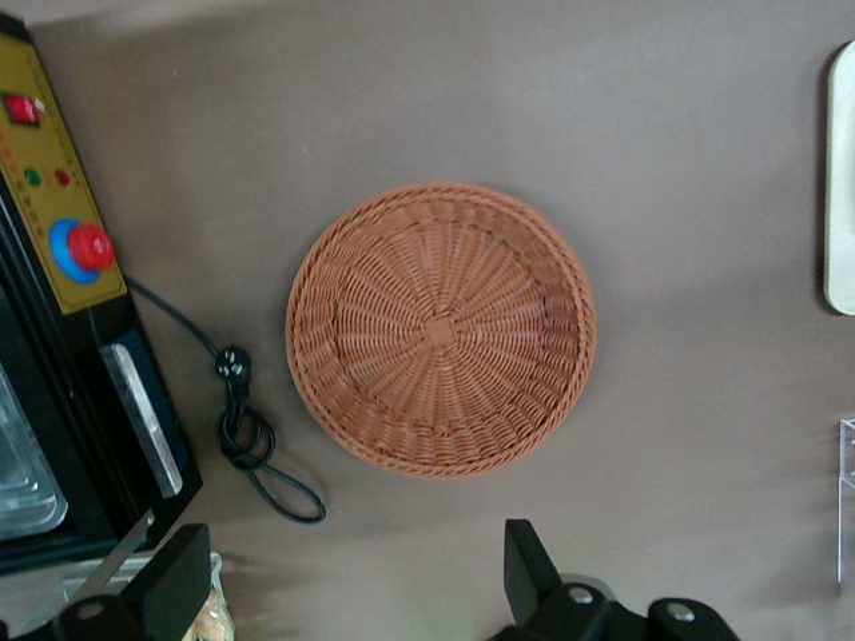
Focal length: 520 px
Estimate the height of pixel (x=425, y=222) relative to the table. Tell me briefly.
It's 0.020 m up.
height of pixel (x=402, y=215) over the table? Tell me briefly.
It's 0.038 m up.
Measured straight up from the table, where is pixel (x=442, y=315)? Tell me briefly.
Its height is 0.016 m.
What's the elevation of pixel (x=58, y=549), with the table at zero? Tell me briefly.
Its height is 0.120 m.
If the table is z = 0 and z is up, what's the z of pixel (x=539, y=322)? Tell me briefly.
It's 0.016 m up.
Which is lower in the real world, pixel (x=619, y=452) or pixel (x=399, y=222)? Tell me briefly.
Pixel (x=619, y=452) is lower.
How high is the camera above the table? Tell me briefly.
It's 0.526 m up.
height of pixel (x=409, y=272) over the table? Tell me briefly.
Its height is 0.015 m.
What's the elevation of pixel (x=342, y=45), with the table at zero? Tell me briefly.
It's 0.000 m up.
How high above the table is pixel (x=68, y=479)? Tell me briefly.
It's 0.130 m up.
